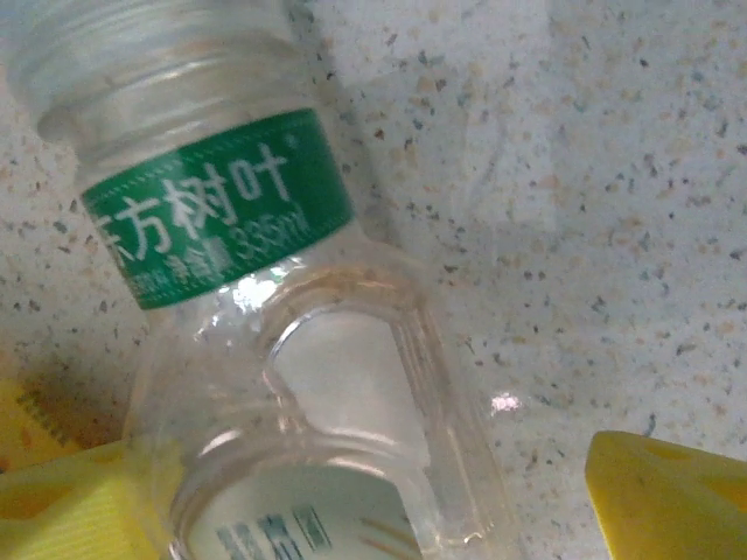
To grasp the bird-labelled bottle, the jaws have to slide left.
